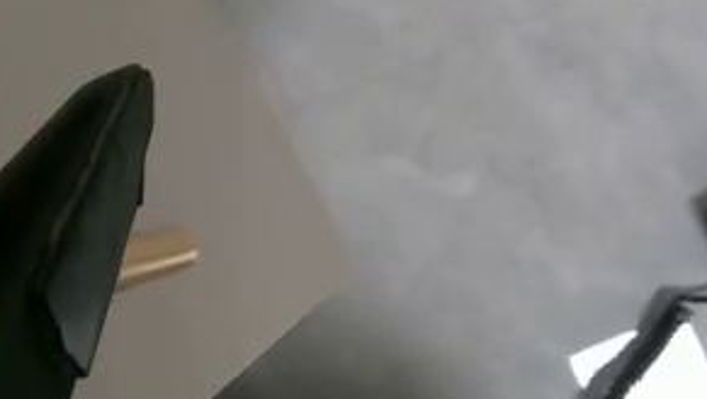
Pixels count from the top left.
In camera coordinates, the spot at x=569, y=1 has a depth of 74 cm.
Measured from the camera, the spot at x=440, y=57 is 75 cm away.
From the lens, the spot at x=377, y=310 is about 75 cm away.
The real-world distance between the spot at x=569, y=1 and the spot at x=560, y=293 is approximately 27 cm.
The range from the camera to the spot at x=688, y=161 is 72 cm.
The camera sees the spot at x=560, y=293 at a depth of 73 cm.
